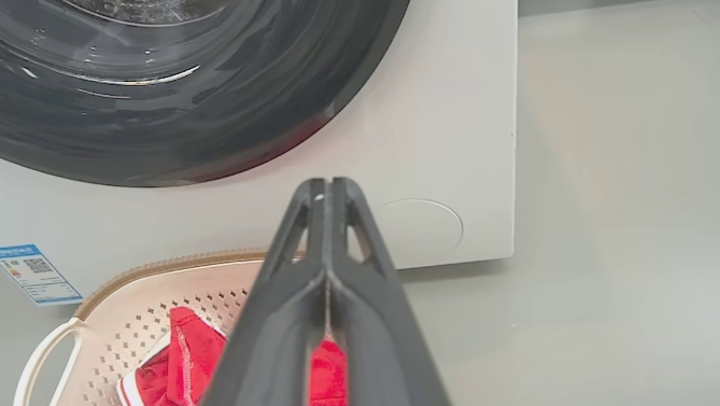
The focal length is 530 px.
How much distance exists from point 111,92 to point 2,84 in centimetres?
9.2

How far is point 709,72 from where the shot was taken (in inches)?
33.80

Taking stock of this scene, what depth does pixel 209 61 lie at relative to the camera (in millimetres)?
436

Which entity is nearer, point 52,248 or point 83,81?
point 83,81

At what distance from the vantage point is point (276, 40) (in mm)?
419

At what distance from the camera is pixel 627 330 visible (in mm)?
554

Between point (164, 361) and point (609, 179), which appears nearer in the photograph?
point (164, 361)

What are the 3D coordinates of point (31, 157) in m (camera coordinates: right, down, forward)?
(-0.294, -0.040, 0.466)

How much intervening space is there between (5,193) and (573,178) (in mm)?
685

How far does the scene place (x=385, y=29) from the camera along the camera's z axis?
39.9cm

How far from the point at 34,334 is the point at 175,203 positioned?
33.2cm

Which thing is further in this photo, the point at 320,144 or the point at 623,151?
the point at 623,151

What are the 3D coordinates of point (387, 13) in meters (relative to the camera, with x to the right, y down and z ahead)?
(0.021, -0.141, 0.390)

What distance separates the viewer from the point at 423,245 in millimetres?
586

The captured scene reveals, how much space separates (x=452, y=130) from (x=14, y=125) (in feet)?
1.267

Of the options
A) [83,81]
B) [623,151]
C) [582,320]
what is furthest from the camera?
[623,151]

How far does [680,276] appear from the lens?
590 millimetres

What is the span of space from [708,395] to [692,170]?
1.080ft

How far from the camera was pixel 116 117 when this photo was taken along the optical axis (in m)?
0.452

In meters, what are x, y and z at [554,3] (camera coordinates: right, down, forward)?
(0.426, -0.437, 1.152)

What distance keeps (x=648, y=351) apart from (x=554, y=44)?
2.224 feet

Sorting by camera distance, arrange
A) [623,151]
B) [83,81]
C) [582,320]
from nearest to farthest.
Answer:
[83,81]
[582,320]
[623,151]

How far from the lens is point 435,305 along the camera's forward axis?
0.621 m
